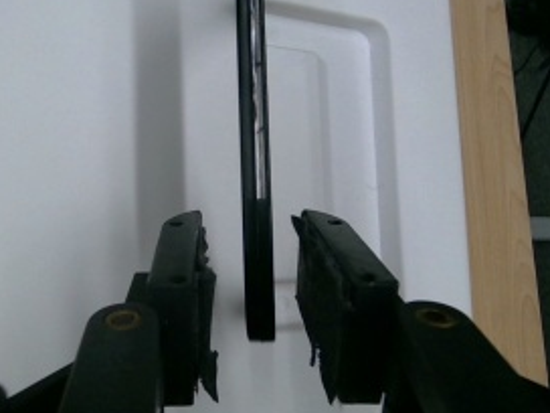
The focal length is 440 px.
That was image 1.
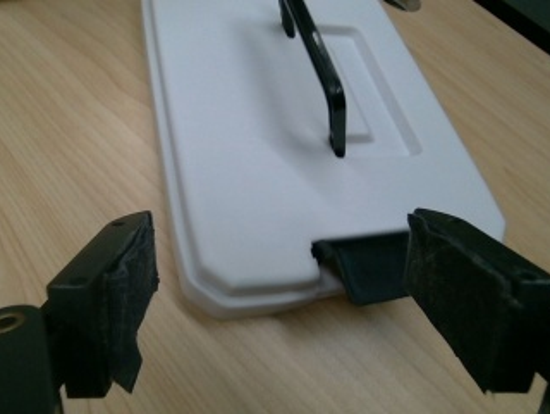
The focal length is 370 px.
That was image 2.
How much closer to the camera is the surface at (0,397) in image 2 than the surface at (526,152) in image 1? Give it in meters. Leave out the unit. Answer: 1.366
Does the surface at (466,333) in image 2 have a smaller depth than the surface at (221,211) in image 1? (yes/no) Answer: yes
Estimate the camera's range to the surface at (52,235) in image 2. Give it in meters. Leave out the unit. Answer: 0.164
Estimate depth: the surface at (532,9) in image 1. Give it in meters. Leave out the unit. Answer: 1.402
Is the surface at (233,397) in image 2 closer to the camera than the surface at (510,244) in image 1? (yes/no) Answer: yes
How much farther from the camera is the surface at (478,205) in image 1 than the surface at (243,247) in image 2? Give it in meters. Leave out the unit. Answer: 0.241
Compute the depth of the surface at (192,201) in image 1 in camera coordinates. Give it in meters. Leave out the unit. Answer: 0.220
